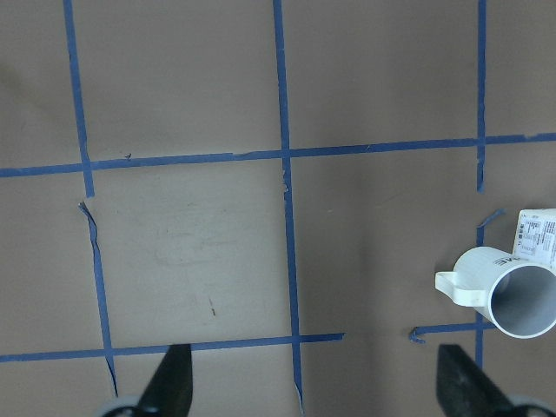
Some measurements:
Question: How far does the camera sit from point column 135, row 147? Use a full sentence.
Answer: Measured from the camera, point column 135, row 147 is 19.0 inches away.

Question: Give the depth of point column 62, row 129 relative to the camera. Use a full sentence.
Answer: The range from the camera to point column 62, row 129 is 18.8 inches.

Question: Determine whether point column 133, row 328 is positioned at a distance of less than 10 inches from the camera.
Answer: No.

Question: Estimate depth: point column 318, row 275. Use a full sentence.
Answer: Point column 318, row 275 is at a depth of 20.1 inches.

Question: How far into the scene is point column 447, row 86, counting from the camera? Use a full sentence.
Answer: Point column 447, row 86 is at a depth of 19.0 inches.

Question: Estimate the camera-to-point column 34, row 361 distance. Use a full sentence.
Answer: Point column 34, row 361 lies at roughly 20.2 inches from the camera.

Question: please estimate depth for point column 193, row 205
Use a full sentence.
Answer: Point column 193, row 205 has a depth from the camera of 19.4 inches.

